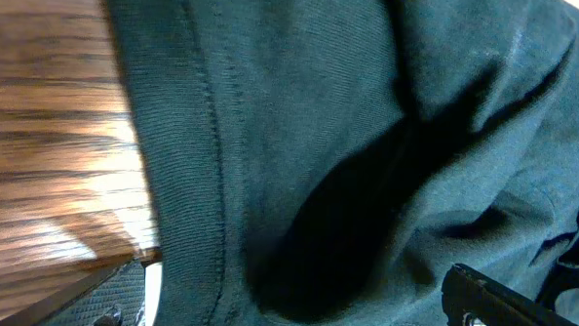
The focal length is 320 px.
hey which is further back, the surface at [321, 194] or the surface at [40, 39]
the surface at [321, 194]
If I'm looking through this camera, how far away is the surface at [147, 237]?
96mm
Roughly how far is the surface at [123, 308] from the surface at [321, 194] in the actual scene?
69mm
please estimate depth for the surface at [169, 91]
83mm
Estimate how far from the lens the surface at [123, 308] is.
86mm
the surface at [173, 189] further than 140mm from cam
no
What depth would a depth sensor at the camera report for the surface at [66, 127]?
77mm
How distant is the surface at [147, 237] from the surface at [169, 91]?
45mm
